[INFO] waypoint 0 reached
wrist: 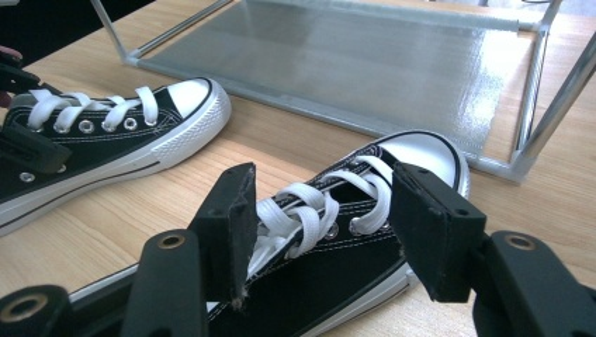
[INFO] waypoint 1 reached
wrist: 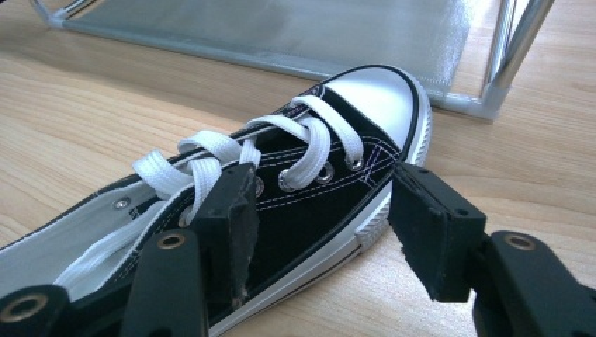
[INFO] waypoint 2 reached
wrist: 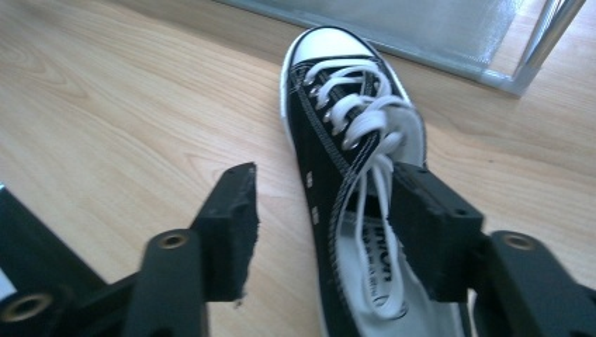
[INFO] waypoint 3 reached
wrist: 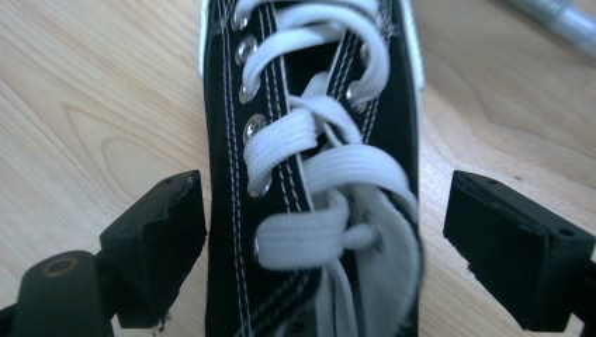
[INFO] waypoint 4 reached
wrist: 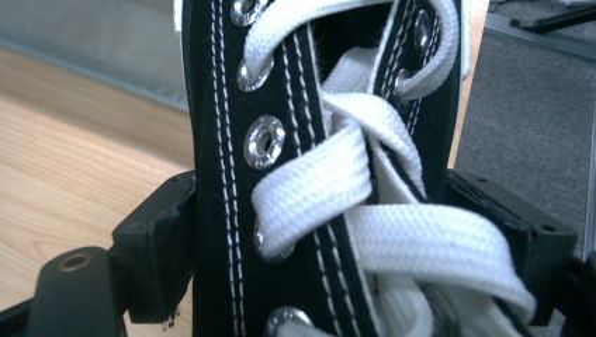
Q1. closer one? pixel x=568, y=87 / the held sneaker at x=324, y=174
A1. The held sneaker at x=324, y=174.

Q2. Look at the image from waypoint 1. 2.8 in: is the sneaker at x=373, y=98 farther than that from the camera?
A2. Yes.

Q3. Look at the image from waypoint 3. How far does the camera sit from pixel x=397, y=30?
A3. 3.7 in.

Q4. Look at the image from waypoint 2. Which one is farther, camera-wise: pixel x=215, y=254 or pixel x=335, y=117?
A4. Pixel x=335, y=117.

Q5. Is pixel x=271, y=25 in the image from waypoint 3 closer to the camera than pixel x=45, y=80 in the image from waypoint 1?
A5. Yes.

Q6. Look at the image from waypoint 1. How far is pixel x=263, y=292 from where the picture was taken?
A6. 5.3 in.

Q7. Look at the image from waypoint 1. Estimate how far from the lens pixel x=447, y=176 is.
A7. 7.2 in.

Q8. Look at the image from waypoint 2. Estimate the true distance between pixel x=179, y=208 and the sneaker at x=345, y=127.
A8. 5.4 in.

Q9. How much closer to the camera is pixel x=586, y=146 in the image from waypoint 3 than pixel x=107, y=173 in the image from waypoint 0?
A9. 4.6 in.

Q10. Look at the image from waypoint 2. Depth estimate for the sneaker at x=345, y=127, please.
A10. 6.2 in.

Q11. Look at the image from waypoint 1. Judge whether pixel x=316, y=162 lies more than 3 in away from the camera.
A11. Yes.

